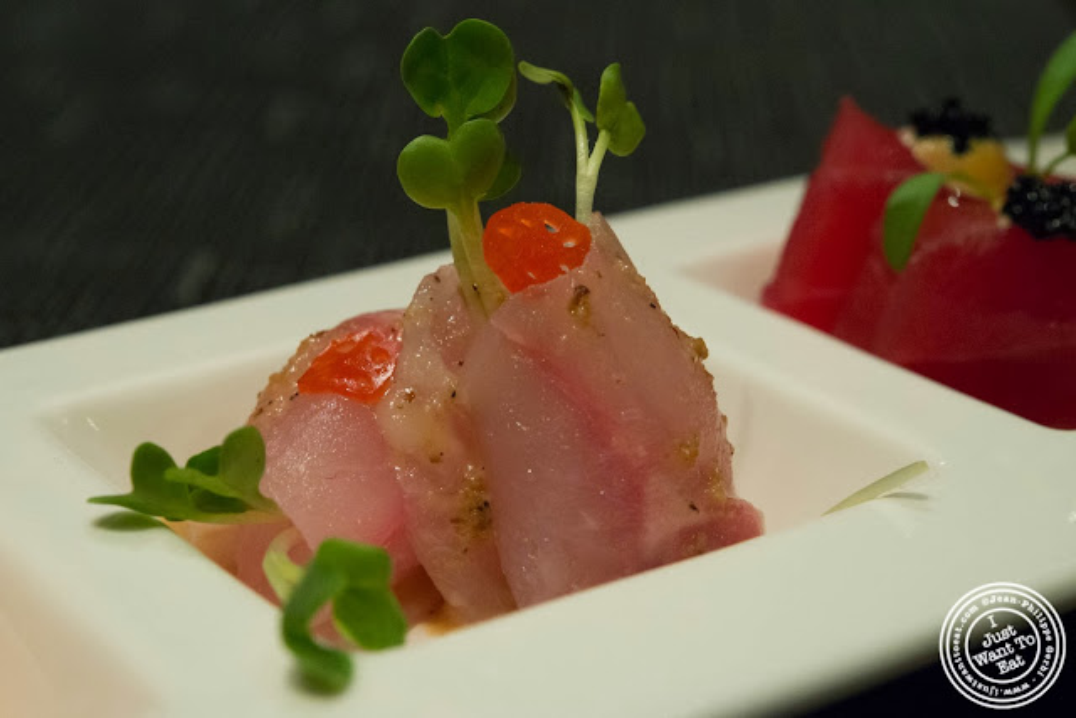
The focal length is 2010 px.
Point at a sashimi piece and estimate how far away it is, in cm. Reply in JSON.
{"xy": [599, 431], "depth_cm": 23.6}
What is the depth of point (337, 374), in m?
0.248
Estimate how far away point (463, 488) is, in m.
0.239
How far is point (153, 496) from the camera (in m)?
0.229
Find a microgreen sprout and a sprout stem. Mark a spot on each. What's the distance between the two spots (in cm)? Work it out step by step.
Microgreen sprout: at (471, 140), depth: about 23.0 cm
Sprout stem: at (473, 259), depth: about 24.0 cm
Offset in the image plane: about 1.3 cm
Depth offset = 24.0 - 23.0 = 1.0 cm
Straight-line distance = sqrt(offset in the image plane^2 + depth offset^2) = sqrt(1.3^2 + 1.0^2) = 1.6 cm
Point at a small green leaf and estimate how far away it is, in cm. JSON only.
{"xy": [200, 483], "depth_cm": 22.7}
